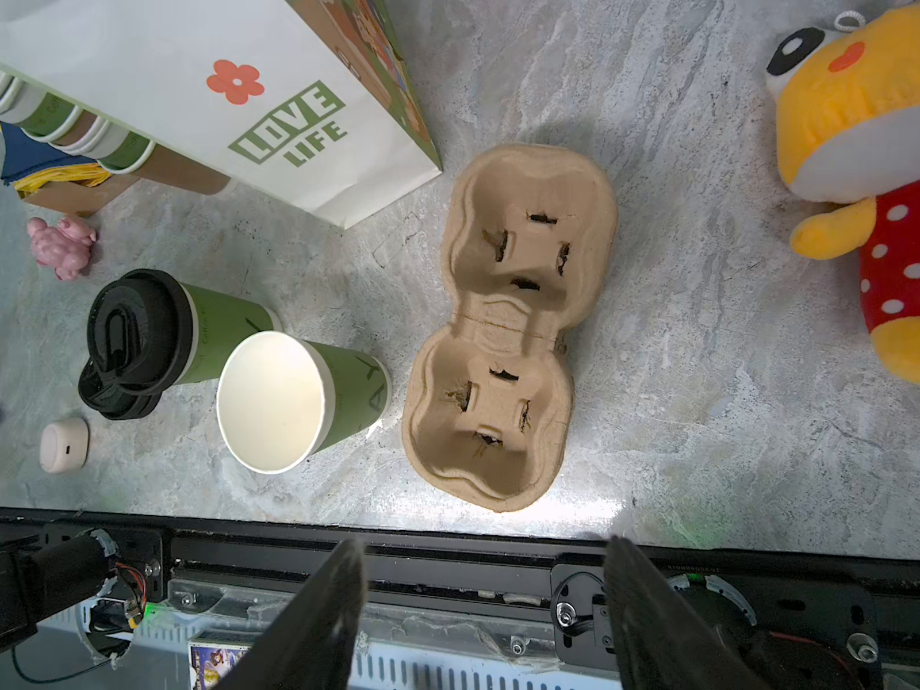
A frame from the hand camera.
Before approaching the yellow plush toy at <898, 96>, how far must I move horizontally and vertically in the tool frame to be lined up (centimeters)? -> It's 20.8 cm to the right and 10.2 cm up.
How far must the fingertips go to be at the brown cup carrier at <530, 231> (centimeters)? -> 22.7 cm.
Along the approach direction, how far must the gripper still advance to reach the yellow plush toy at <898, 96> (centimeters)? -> Around 15.8 cm forward.
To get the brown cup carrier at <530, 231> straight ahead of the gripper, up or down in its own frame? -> Move up.
